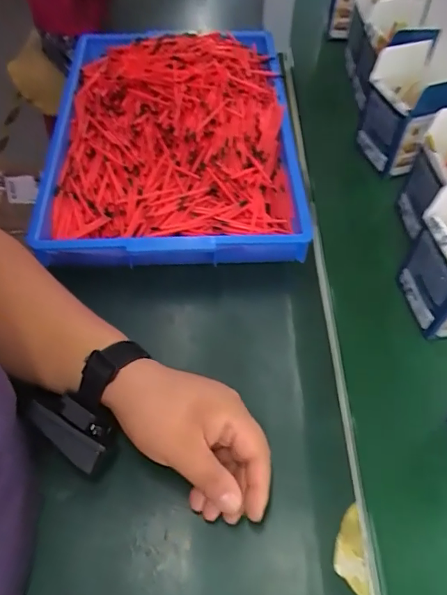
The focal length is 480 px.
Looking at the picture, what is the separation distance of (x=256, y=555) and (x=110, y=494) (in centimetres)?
12.1

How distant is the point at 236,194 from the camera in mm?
539

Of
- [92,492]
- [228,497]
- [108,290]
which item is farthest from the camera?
[108,290]

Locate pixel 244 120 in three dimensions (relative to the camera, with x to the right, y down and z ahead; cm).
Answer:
(2.4, -21.0, 56.6)

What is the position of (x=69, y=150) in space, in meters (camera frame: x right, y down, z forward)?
(-0.181, -0.173, 0.562)

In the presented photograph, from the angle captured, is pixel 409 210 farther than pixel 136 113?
No

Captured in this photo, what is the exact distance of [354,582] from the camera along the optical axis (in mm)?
351

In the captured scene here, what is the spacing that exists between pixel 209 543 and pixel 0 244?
0.301 m

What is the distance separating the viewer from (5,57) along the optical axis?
1126 mm

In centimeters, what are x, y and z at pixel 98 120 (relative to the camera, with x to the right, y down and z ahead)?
(-15.3, -21.7, 58.5)

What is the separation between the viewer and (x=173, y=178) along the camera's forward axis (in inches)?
21.64

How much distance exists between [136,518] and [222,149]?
40.4 cm

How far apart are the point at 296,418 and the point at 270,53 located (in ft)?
1.613

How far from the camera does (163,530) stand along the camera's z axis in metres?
0.366

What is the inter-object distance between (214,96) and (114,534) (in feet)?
1.591

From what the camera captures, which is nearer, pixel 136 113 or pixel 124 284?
pixel 124 284

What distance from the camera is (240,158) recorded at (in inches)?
22.23

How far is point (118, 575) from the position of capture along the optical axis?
0.352m

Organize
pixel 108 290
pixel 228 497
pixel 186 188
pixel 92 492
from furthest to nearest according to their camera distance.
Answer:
pixel 186 188
pixel 108 290
pixel 92 492
pixel 228 497

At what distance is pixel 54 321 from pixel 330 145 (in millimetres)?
440

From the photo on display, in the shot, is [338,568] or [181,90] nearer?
[338,568]

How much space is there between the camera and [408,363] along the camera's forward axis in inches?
23.91

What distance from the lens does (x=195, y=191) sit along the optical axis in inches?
21.65
